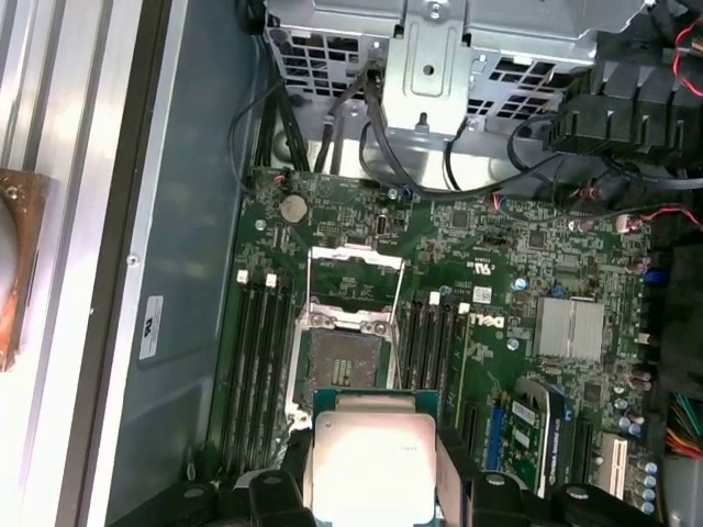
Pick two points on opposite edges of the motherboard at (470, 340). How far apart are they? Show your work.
Real size ≈ 30.2 cm
Endpoints: (225, 315), (637, 358)
Size in the image = √((637 - 225)² + (358 - 315)²) = 414 px
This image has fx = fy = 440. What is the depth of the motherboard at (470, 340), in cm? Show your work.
Depth = focal length × real size / size in the image = 440 × 30.2 / 414 = 32.1 cm
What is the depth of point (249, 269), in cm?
32.2
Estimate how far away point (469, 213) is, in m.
0.324
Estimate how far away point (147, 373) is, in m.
0.213
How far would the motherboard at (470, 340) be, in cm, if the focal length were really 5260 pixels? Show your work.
Depth = focal length × real size / size in the image = 5260 × 30.2 / 414 = 383.7 cm
